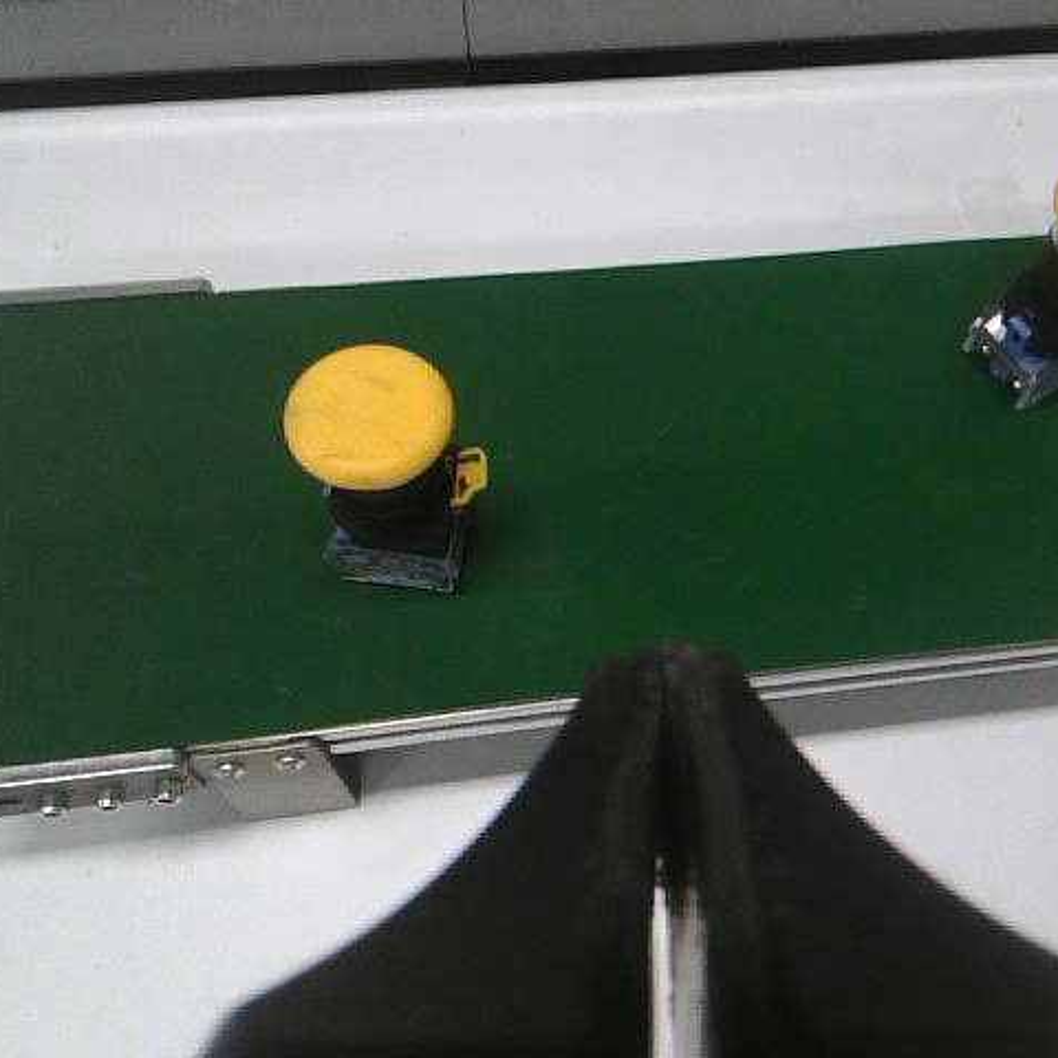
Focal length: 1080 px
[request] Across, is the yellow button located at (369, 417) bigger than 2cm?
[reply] yes
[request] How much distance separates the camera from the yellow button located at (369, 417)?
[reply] 24.6cm
